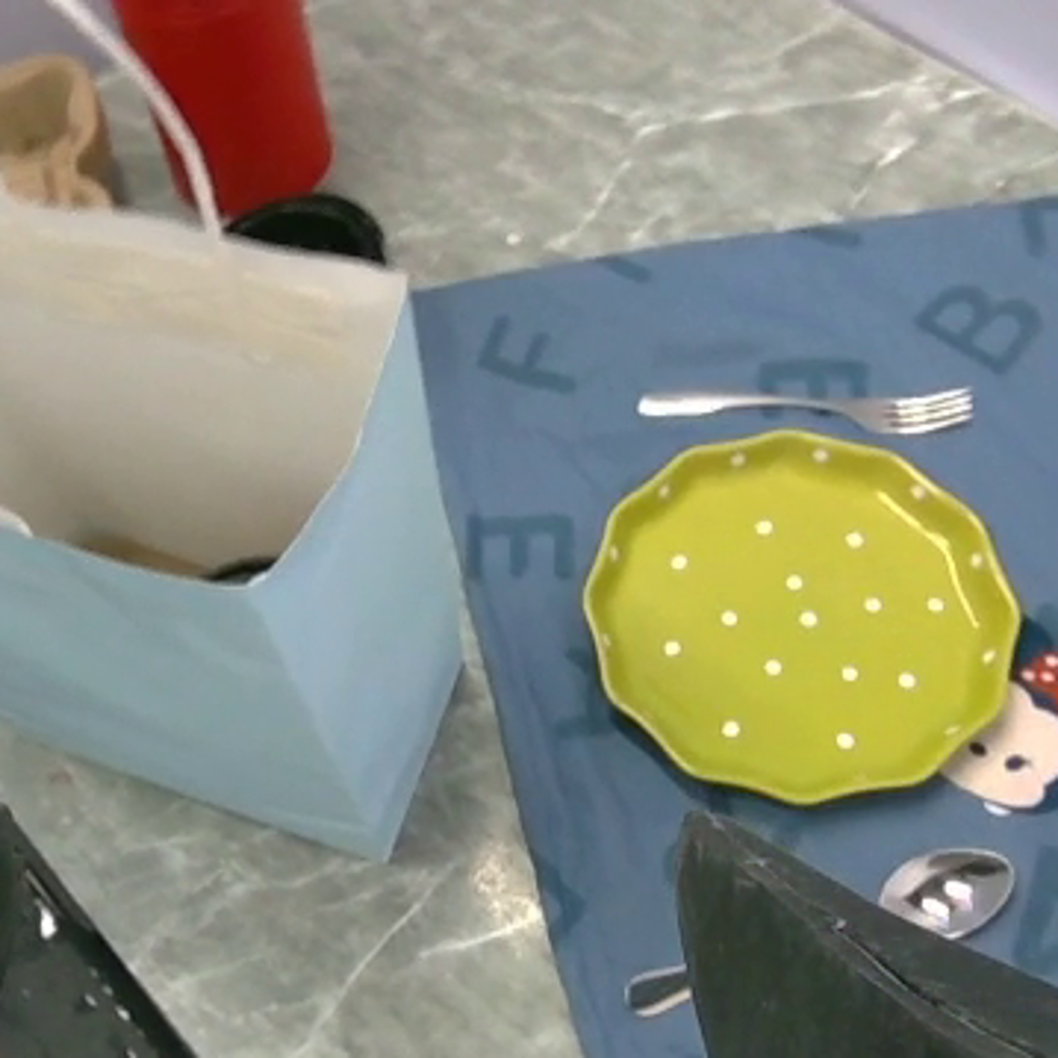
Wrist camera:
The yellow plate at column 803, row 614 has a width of 0.193 m.
